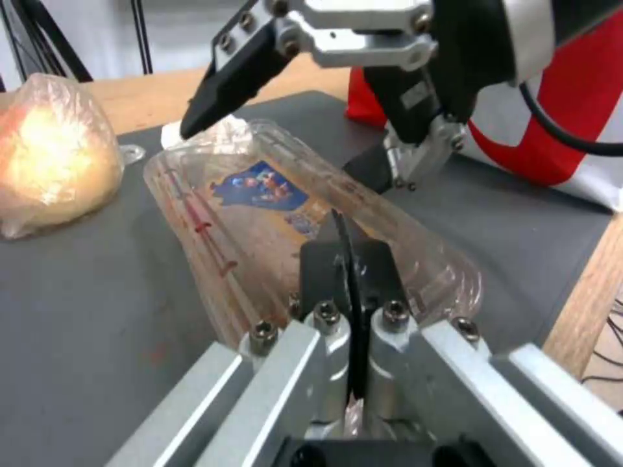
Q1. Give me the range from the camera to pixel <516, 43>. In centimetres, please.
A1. 11.0 centimetres

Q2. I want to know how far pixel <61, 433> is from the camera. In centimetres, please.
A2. 12.9 centimetres

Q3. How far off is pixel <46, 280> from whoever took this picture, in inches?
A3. 7.4 inches

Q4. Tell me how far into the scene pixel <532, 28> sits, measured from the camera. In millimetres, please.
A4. 108 millimetres

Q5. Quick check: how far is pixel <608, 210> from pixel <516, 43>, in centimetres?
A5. 25.7 centimetres

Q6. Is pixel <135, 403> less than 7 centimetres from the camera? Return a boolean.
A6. False

